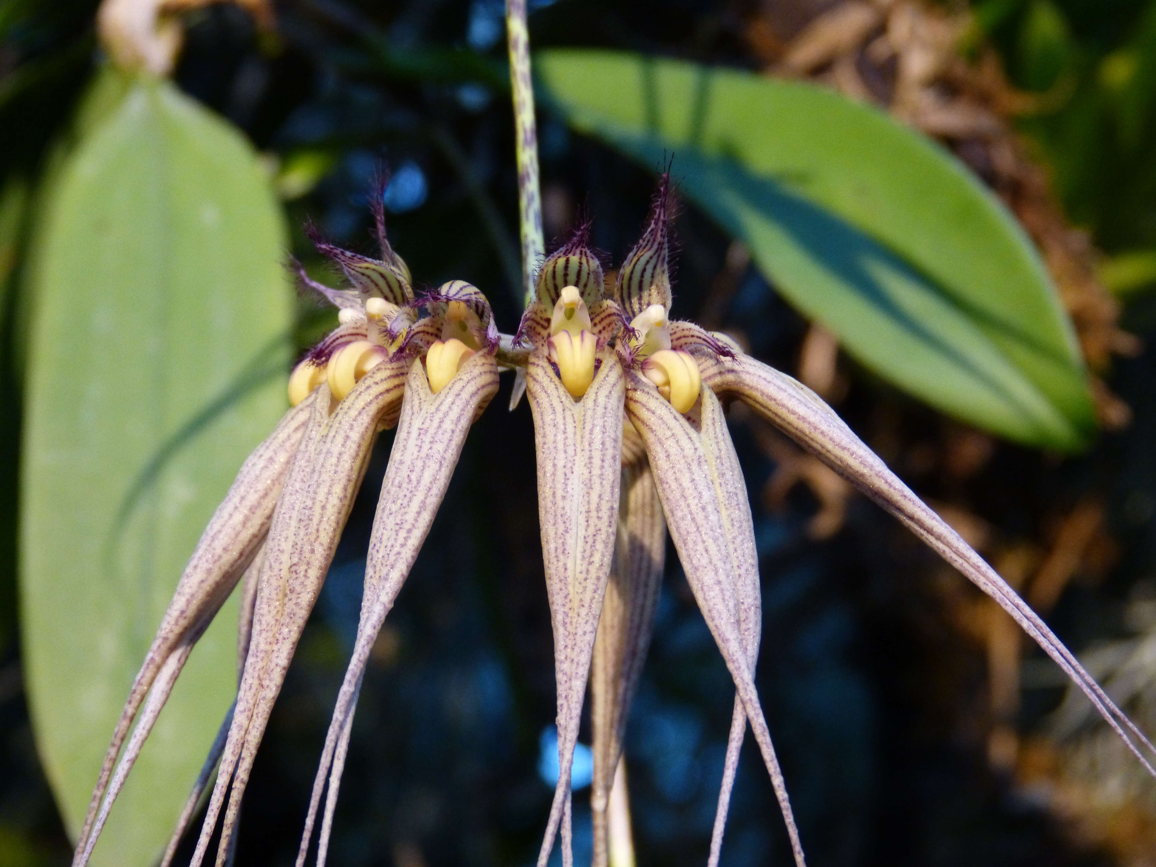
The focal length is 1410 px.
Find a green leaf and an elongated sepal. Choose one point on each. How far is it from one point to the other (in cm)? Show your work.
Green leaf: pixel (854, 231), depth ≈ 27.5 cm
Elongated sepal: pixel (649, 261), depth ≈ 16.5 cm
Gap in the image plane ≈ 4.9 cm
Depth gap = 27.5 - 16.5 = 11.0 cm
Total distance = √(gap in the image plane² + depth gap²) = √(4.9² + 11.0²) = 12.0 cm
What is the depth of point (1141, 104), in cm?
33.6
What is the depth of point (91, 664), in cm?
21.9
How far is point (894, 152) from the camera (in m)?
0.274
